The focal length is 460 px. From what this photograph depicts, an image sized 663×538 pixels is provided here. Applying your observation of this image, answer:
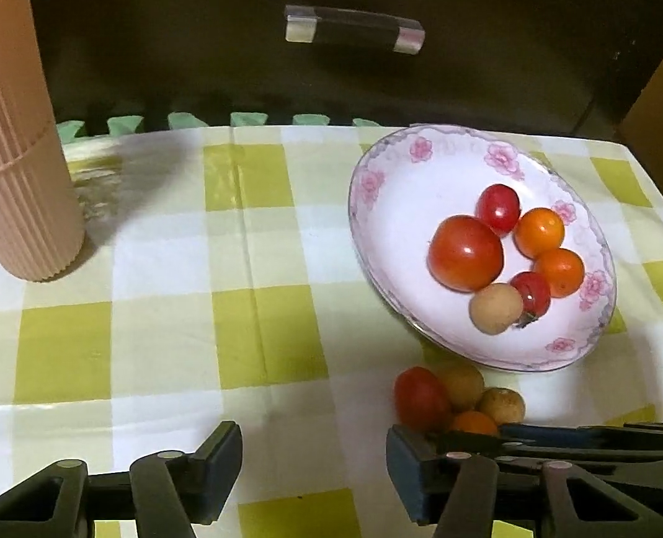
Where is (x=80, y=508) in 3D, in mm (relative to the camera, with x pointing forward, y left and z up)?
(68, 47, -43)

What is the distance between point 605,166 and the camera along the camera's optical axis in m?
0.383

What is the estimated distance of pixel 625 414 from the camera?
0.254 m

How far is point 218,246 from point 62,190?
97mm

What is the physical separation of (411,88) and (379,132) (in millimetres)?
44

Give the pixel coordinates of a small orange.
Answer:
(474, 423)

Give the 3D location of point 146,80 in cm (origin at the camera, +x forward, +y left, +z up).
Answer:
(29.5, 13.0, 13.9)

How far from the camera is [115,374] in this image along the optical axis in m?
0.213

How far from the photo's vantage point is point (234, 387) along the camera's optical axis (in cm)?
22.3

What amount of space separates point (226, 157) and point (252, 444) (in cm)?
19.2

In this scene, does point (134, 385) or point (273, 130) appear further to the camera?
point (273, 130)

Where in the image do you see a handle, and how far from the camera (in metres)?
(354, 30), 0.274 metres

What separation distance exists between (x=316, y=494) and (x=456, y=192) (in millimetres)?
221

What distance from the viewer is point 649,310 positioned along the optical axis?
30.4 cm

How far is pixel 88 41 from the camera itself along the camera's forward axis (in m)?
0.257

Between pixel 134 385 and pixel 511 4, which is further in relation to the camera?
pixel 511 4

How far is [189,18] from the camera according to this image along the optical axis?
264 millimetres

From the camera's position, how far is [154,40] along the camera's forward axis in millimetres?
271

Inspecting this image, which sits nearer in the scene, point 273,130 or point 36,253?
point 36,253
